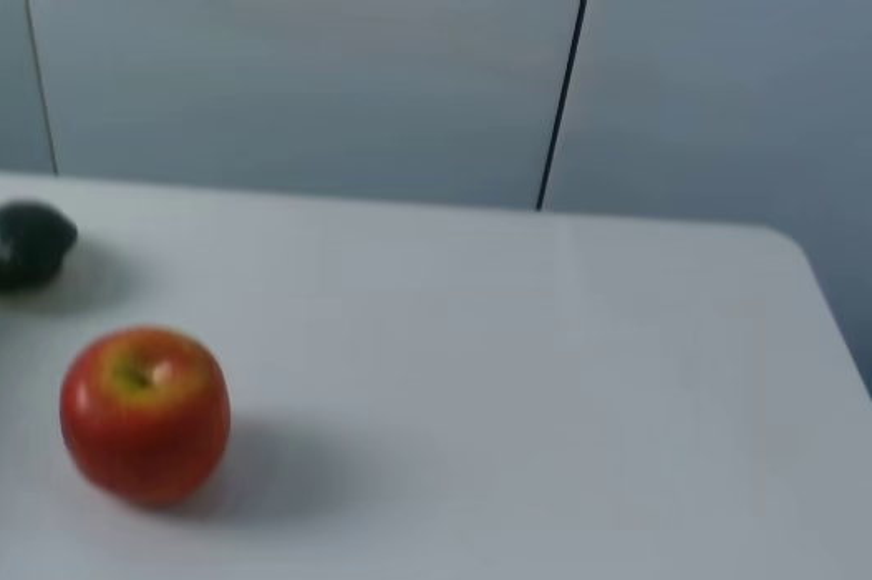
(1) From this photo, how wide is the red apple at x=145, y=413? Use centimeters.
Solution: I'd put it at 7.5 cm.
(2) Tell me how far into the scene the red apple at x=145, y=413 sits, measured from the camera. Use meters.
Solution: I'd estimate 0.446 m.
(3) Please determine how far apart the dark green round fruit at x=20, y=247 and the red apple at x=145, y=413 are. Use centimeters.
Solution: About 19.9 cm.
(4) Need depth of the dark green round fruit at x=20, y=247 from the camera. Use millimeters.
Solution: I'd say 590 mm.
